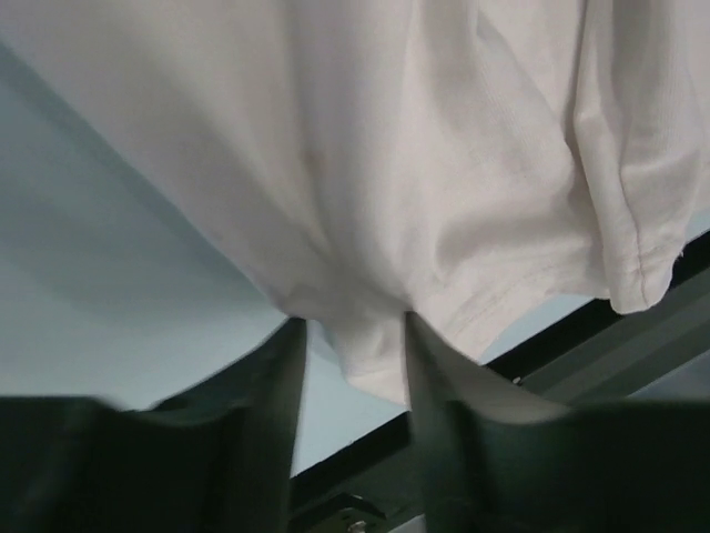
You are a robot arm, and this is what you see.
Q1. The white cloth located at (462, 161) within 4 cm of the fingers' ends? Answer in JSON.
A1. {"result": false}

